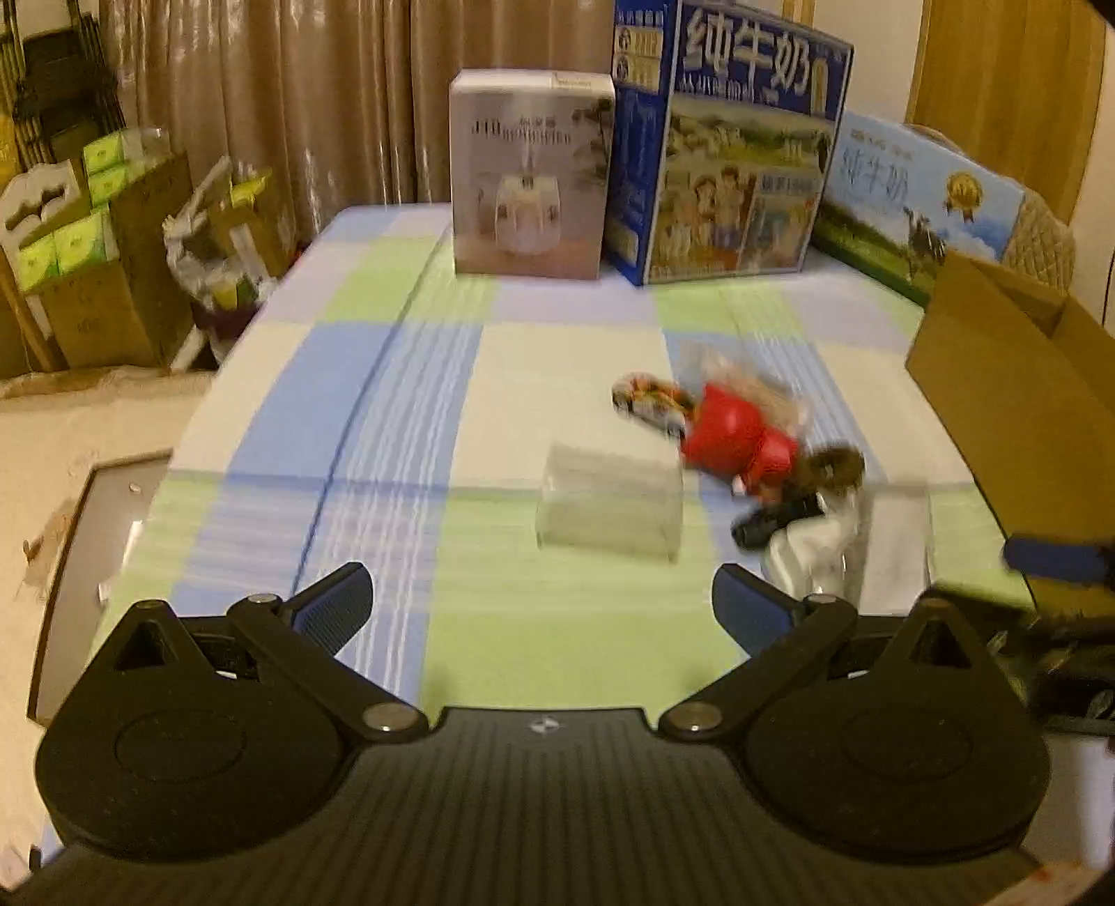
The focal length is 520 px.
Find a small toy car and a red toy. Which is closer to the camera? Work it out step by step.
Small toy car: at (660, 404), depth ≈ 32.4 cm
Red toy: at (729, 442), depth ≈ 28.5 cm
Comparison: 28.5 < 32.4
Closer: red toy
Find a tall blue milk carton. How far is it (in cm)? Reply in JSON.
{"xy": [729, 95], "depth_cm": 34.8}
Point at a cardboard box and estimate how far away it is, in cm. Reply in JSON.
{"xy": [113, 313], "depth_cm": 73.2}
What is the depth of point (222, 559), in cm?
24.2
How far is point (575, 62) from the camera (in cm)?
111.9
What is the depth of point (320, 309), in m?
0.422
